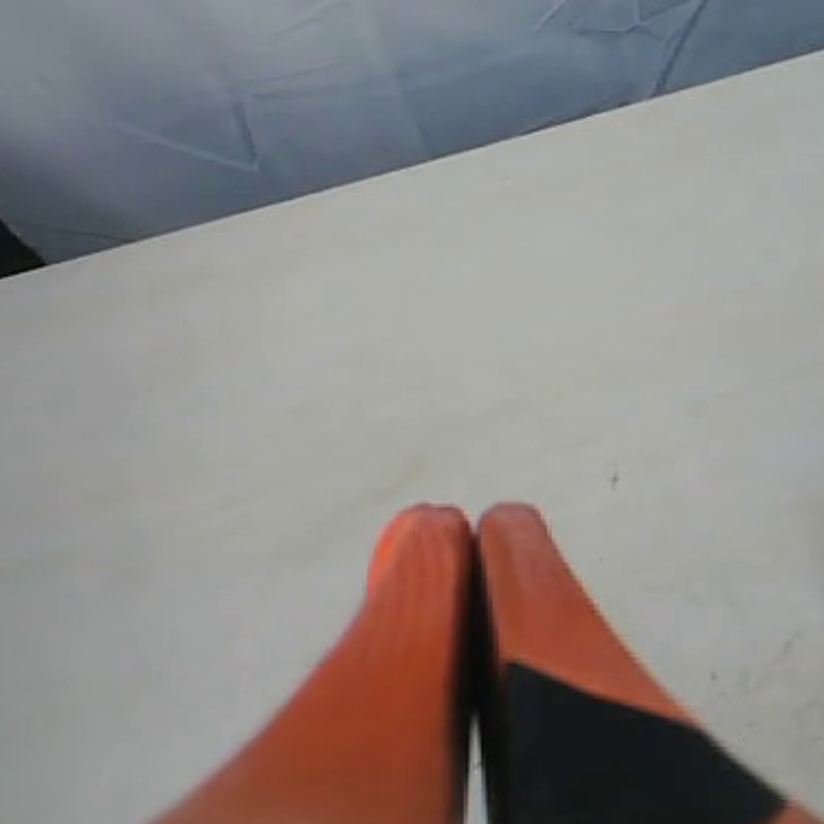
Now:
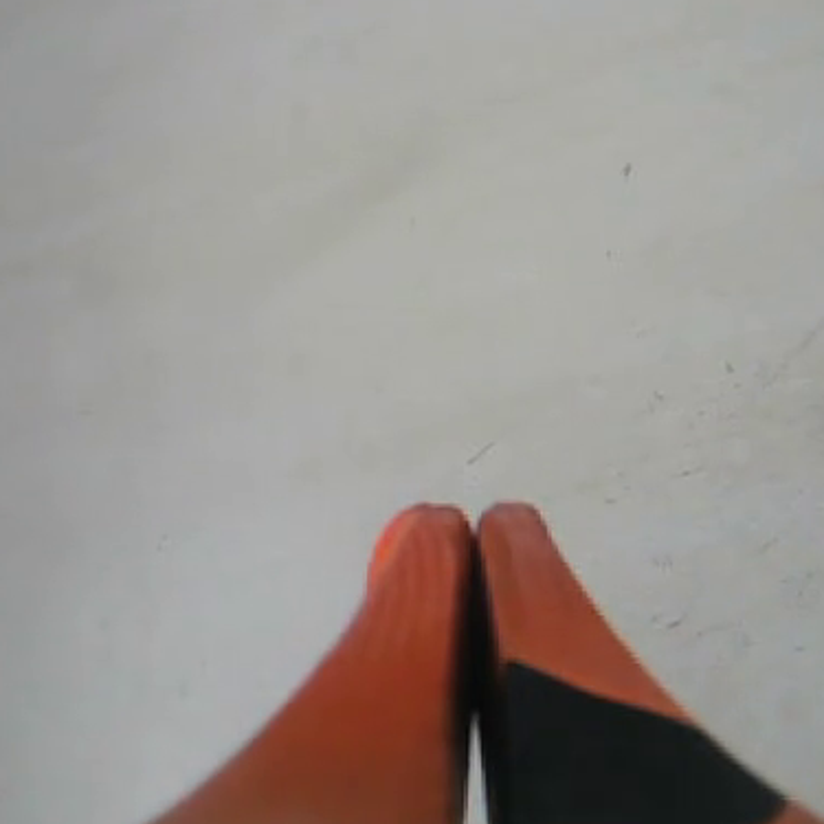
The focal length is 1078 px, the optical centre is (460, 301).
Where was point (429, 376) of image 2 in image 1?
hidden
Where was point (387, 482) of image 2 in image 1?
hidden
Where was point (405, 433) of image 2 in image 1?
hidden
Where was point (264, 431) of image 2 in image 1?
hidden
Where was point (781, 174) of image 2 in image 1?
[751, 489]
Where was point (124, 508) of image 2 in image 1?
[136, 810]
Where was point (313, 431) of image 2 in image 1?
hidden
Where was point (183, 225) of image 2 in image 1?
[205, 521]
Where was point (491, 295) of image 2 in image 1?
hidden
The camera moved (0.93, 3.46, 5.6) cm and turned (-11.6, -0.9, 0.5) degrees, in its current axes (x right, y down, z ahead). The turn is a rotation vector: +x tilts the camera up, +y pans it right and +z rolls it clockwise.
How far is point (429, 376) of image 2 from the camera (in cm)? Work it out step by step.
In image 1: hidden, so can't triangulate
Estimated depth ≈ 44.0 cm
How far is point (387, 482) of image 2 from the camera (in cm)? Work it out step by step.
In image 1: hidden, so can't triangulate
Estimated depth ≈ 42.6 cm
